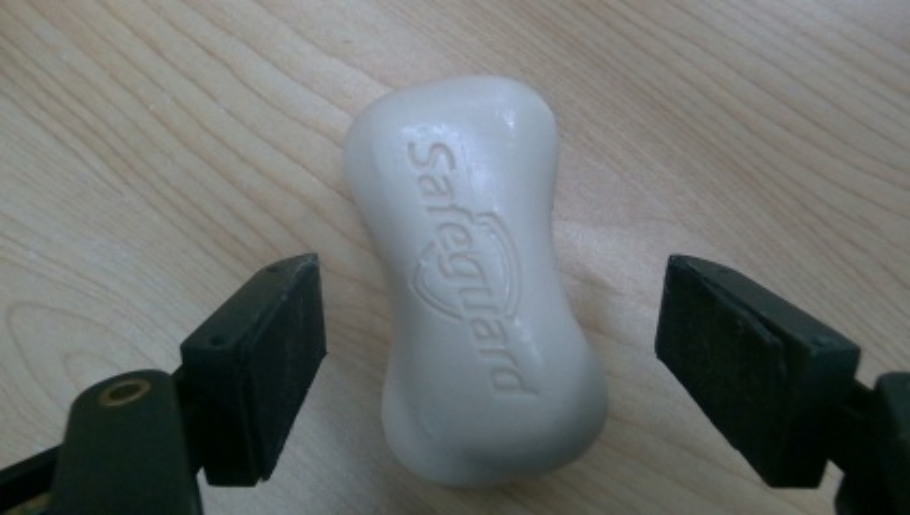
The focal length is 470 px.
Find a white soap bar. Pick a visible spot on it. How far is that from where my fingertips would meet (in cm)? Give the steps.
Where the fingertips would meet: pixel (491, 284), depth: about 11.2 cm
White soap bar: pixel (494, 393), depth: about 9.3 cm
Forward = object depth - fingertip depth = 9.3 - 11.2 = -1.9 cm
Right of the fingertips: about -0.1 cm
Down from the fingertips: about 2.1 cm
Total distance = sqrt(forward^2 + right^2 + down^2) = sqrt((-1.9)^2 + (-0.1)^2 + 2.1^2) = 2.8 cm
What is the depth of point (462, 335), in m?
0.09
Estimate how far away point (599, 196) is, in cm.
12.7
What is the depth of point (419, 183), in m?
0.10
